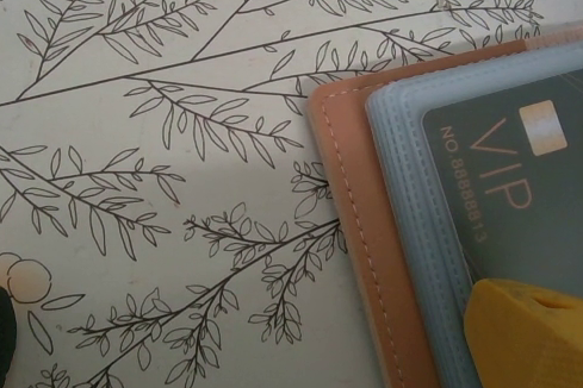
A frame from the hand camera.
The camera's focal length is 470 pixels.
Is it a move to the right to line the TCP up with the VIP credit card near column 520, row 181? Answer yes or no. yes
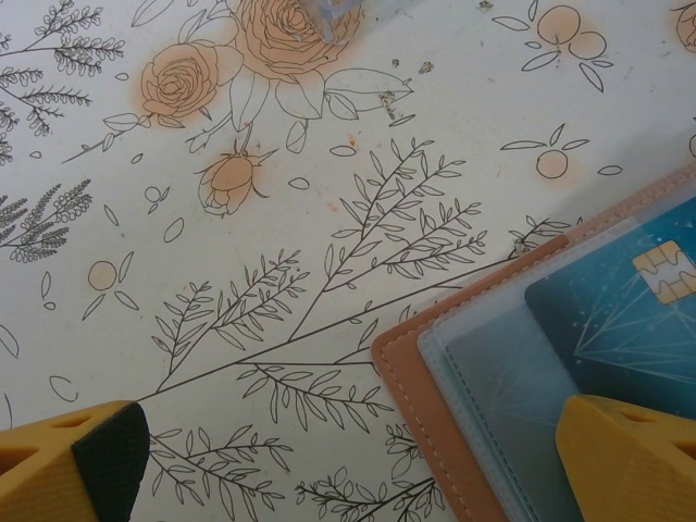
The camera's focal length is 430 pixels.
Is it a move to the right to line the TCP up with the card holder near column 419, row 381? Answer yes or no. yes
